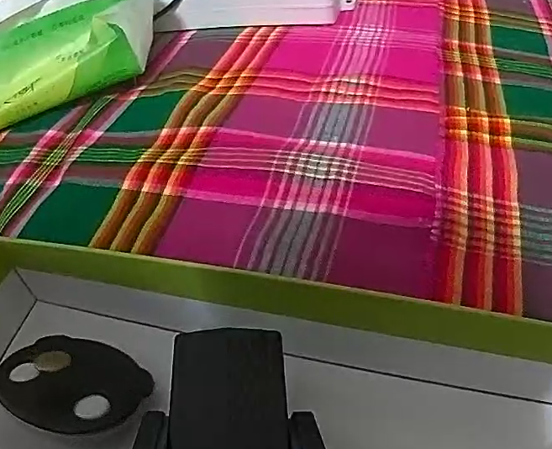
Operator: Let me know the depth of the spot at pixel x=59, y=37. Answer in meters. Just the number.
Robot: 0.266
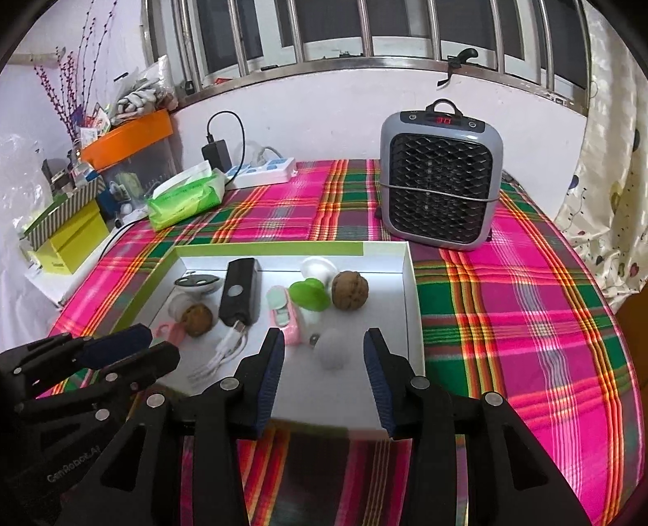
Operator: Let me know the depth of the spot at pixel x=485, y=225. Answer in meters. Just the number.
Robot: 0.200
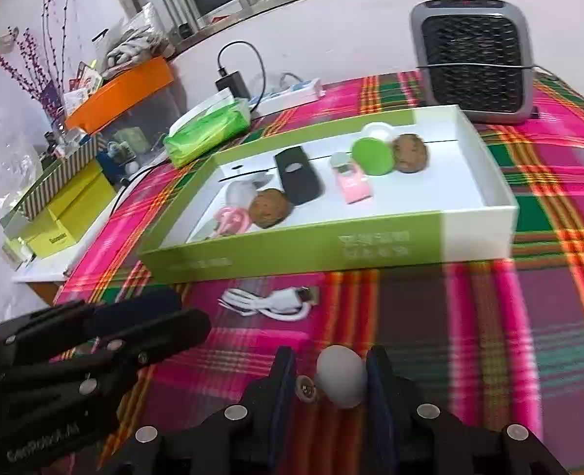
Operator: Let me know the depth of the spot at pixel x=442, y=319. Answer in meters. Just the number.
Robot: 0.122
